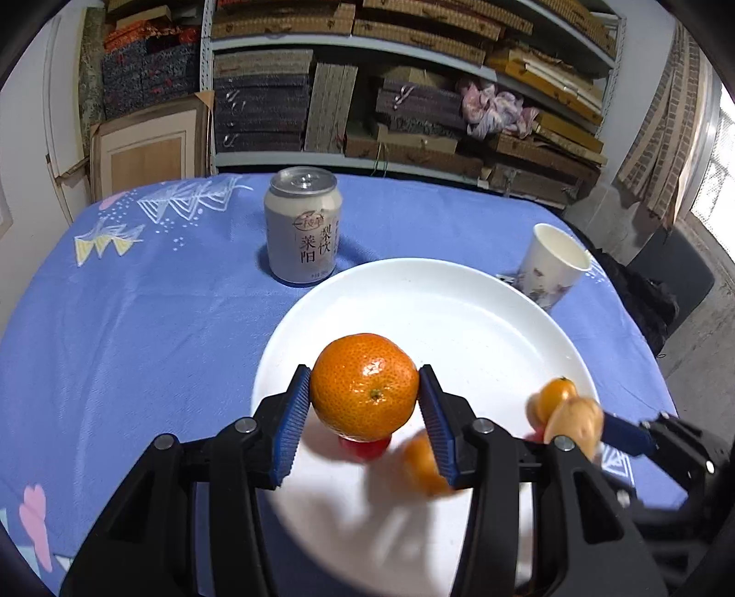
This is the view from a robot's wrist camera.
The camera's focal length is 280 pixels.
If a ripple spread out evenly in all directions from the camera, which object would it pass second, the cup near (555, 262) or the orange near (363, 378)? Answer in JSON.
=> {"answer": "the cup"}
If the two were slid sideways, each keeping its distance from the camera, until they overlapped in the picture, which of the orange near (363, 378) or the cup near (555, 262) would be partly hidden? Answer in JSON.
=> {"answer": "the cup"}
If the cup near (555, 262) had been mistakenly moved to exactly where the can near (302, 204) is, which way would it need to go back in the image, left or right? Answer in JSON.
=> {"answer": "right"}
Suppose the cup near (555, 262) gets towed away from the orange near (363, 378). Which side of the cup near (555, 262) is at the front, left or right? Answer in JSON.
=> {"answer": "right"}
